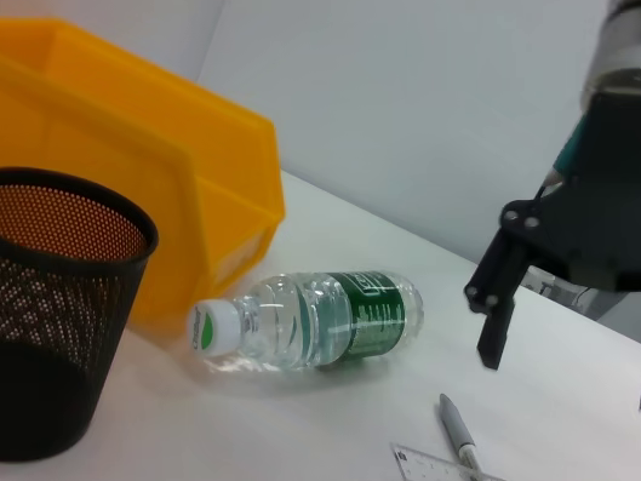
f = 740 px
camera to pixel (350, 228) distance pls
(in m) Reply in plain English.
Pixel (350, 228) has a depth from the camera of 0.751 m.

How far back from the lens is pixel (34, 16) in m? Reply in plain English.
The picture puts pixel (34, 16) at a depth of 0.529 m.

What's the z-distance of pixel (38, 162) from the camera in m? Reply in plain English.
The distance from the camera to pixel (38, 162) is 0.428 m.

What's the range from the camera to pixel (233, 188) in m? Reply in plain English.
From the viewpoint of this photo, pixel (233, 188) is 0.535 m away.

